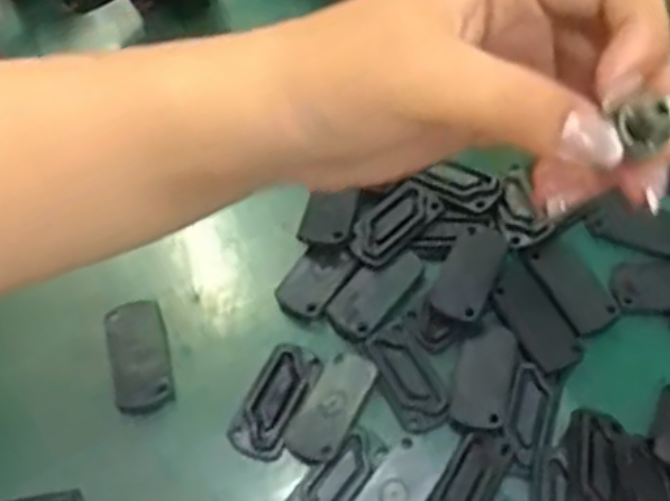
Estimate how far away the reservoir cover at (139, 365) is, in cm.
40.7
